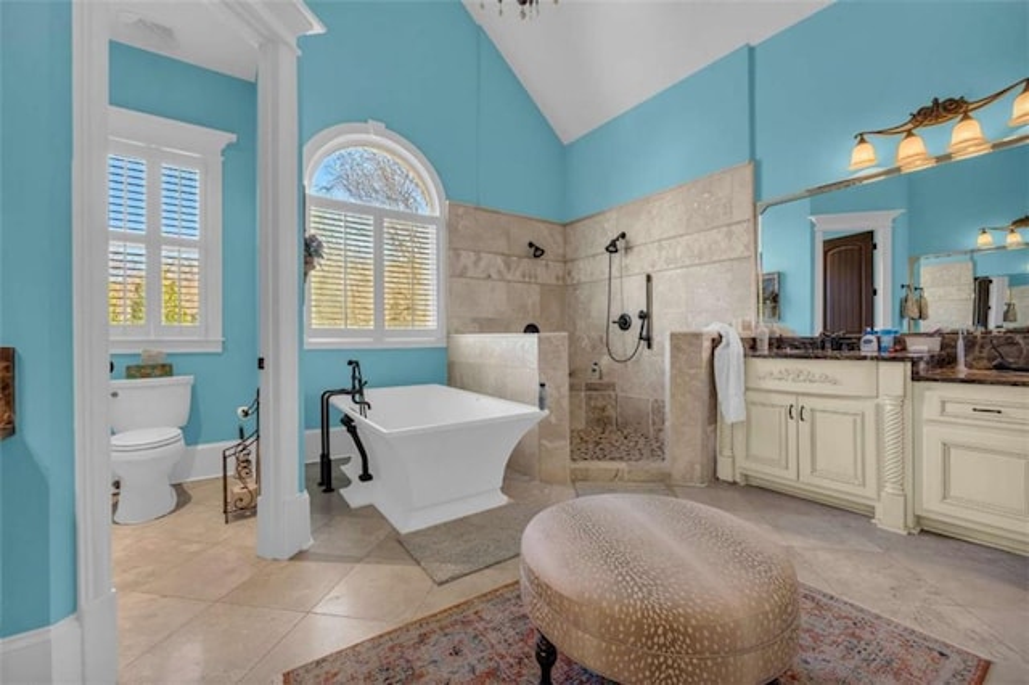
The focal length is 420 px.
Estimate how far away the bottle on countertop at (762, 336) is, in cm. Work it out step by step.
Edges: (762, 321), (762, 354)
Actual span ≈ 22.8 cm
Span in pixels = 354 - 321 = 33 px
Depth = focal length * actual span / span in pixels = 420 * 22.8 / 33 = 290.2 cm
